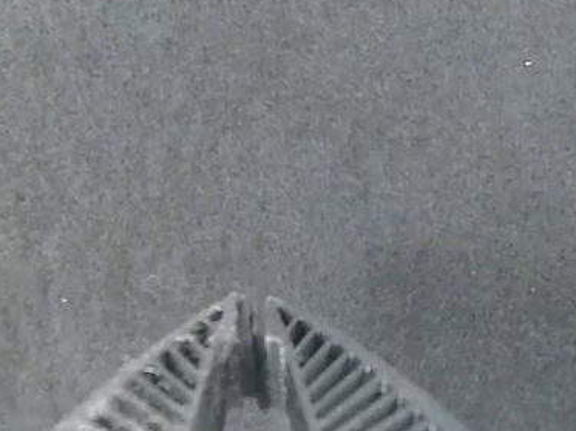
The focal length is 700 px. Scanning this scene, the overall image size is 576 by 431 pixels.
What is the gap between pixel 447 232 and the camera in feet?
0.568

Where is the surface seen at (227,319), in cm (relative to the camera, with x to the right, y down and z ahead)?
(-1.1, 1.8, 12.3)

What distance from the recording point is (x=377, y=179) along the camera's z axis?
177 mm

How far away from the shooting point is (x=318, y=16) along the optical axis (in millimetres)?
191

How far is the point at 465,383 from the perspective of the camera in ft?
0.534

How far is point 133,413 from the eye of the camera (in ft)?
0.331

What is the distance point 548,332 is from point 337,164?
0.216 feet

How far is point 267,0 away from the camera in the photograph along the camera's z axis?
193 mm

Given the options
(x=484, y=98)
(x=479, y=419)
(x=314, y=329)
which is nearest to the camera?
(x=314, y=329)

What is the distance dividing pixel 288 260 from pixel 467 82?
2.62 inches

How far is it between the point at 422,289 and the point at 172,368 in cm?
7.6

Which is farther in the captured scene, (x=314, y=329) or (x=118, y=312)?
(x=118, y=312)

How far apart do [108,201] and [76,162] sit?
0.045 ft

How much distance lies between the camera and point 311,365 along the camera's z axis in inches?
4.38

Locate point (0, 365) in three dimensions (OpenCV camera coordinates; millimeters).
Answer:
(-68, 36, 170)

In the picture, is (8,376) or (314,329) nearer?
(314,329)

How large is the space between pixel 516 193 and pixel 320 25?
69 millimetres

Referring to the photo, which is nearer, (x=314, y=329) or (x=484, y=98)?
(x=314, y=329)

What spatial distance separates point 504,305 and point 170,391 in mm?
93

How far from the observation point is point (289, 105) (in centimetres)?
18.4

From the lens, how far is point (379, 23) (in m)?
0.189

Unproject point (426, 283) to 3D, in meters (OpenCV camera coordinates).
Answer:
(0.034, 0.017, 0.170)

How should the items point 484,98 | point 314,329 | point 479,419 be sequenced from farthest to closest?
point 484,98 → point 479,419 → point 314,329
